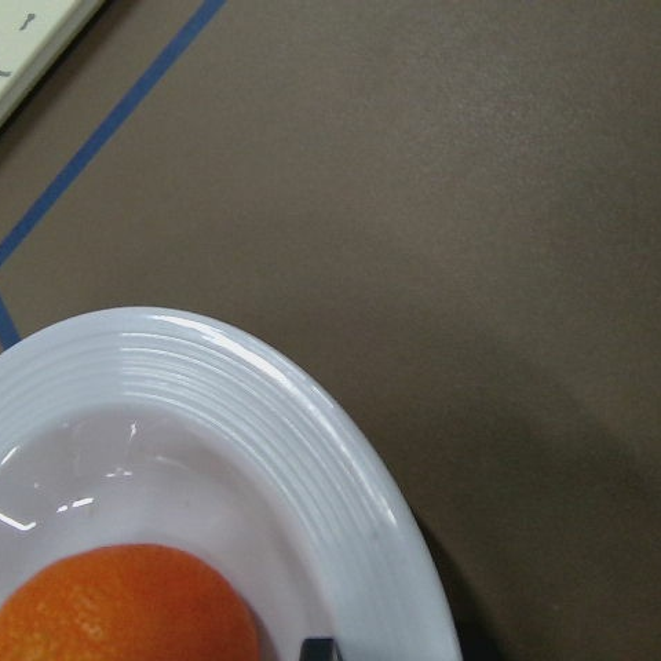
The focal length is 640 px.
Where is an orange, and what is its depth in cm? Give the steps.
Location: (145, 602)
Edges: (6, 602), (243, 602)
Span in the image = 243 − 6 = 237 px
Actual span ≈ 5.9 cm
Distance = focal length × actual span / span in the image = 640 × 5.9 / 237 = 15.9 cm
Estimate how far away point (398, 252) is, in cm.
19.8
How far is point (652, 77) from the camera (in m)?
0.176
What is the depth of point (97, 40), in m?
0.289
